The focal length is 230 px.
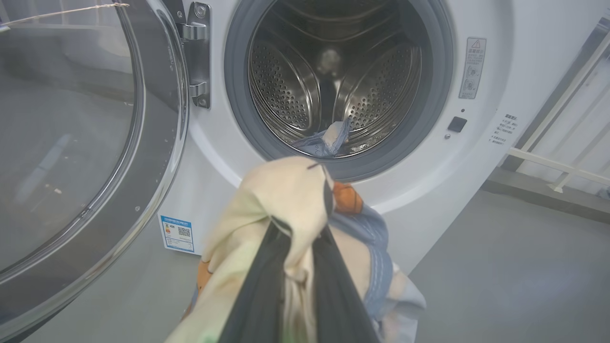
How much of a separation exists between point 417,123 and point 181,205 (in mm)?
463

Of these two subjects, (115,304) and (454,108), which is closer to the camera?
(454,108)

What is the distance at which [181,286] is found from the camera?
0.519 meters

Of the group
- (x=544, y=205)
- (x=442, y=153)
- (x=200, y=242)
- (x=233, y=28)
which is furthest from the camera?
(x=544, y=205)

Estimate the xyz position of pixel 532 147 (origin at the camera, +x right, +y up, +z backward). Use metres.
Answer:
(1.327, 0.103, -1.306)

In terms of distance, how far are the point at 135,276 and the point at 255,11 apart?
0.586 m

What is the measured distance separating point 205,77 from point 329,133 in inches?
10.38

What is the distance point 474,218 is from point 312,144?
2.986ft

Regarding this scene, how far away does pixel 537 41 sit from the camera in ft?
0.938

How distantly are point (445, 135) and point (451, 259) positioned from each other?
579 millimetres

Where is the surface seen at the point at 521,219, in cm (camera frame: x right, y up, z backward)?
(102.8, -25.6, -106.9)

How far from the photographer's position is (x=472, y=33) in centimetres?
30.3

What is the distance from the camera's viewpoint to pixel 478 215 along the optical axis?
1022mm

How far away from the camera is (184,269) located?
551 mm

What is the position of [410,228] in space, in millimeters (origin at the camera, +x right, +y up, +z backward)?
(215, -127, -468)

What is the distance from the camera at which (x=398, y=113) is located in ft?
1.379

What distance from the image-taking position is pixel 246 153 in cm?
42.6

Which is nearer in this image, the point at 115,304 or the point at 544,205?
the point at 115,304

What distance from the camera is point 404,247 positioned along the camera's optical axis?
1.634ft

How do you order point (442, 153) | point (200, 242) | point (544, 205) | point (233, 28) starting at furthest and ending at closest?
point (544, 205), point (200, 242), point (442, 153), point (233, 28)

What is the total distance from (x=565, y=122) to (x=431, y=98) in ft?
4.799

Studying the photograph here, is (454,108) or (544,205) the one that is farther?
(544,205)

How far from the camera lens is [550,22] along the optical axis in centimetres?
27.3
